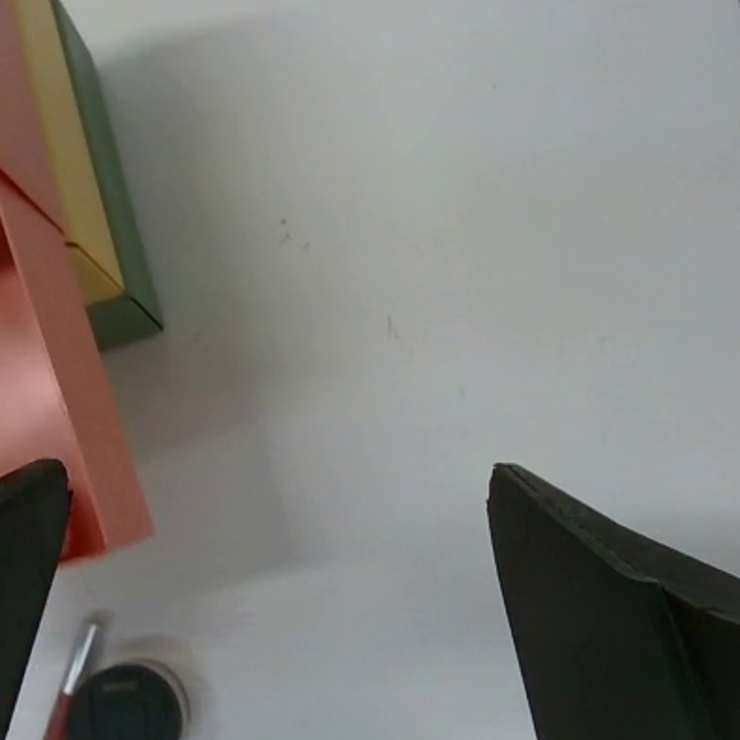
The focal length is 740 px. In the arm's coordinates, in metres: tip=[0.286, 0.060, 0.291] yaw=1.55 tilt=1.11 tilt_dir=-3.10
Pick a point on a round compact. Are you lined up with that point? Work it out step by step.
Round compact: pixel (126, 724)
Where the gripper would land if lowered straight down: (361, 532)
Error right in the image: about -0.122 m
Error up in the image: about -0.101 m
Image right, in the arm's axes = (cos(yaw), sin(yaw)) = (cos(1.55), sin(1.55)) = (0.021, 1.000)
Image up, in the arm's axes = (-sin(yaw), cos(yaw)) = (-1.000, 0.021)
Move = error right * image right + error up * image up = -0.122 * (0.021, 1.000) + (-0.101) * (-1.000, 0.021) = (0.098, -0.124) m
New position = tip + move = (0.286, 0.060) + (0.098, -0.124) = (0.384, -0.064) m
Distance to move = sqrt(0.098^2 + (-0.124)^2) = 0.158 m
Lined up (within 0.02 m)? 0.158 >= 0.02, so no
